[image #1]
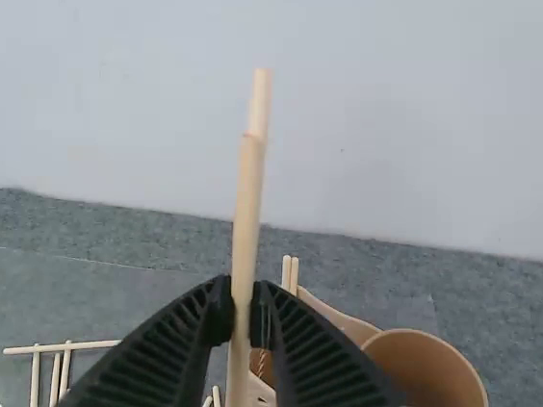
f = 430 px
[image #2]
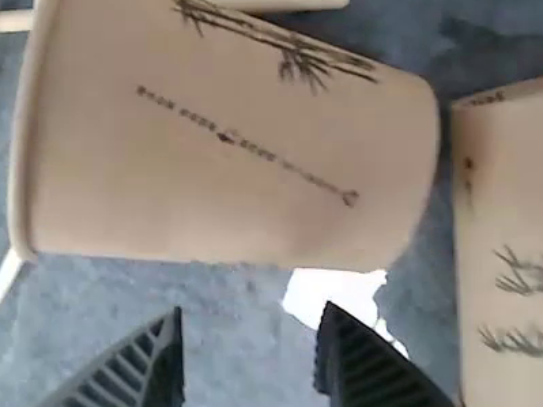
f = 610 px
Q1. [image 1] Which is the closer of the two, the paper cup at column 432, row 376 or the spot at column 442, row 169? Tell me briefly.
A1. The paper cup at column 432, row 376 is closer.

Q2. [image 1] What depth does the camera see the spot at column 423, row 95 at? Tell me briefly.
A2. Estimated at 43.0 cm.

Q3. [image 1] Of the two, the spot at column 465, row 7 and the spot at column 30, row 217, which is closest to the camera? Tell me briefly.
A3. The spot at column 465, row 7 is nearer the lens.

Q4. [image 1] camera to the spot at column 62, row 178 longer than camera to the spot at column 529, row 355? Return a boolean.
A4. true

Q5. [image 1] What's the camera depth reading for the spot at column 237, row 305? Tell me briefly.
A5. 12.4 cm or so.

